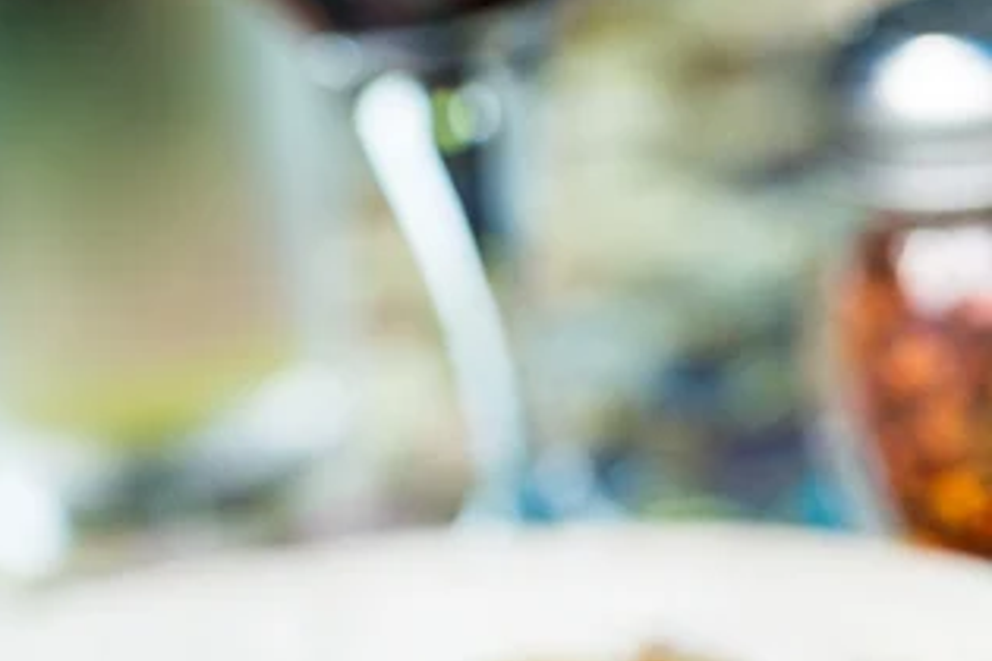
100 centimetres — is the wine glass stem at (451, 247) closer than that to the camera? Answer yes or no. yes
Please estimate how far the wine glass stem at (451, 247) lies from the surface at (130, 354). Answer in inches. 3.6 inches
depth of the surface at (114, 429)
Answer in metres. 0.824 metres
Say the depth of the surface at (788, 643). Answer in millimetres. 626 millimetres
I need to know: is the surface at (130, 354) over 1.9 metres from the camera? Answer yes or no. no
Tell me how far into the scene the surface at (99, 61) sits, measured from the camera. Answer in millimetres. 797 millimetres
